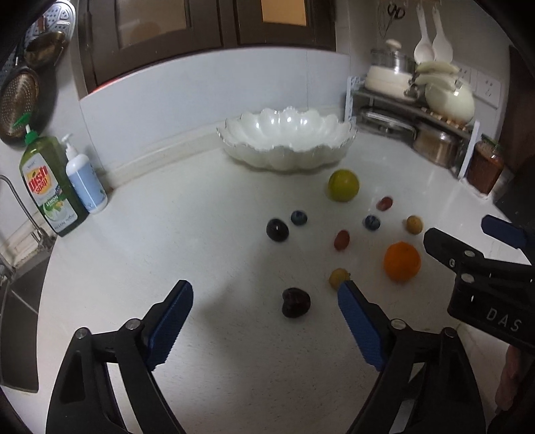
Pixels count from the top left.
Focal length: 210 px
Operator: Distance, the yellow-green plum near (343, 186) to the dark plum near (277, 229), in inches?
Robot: 4.8
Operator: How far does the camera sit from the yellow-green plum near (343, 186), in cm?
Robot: 27.6
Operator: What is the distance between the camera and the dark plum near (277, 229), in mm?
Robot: 243
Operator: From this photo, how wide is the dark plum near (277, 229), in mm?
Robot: 31
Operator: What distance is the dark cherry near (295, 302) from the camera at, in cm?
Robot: 17.5
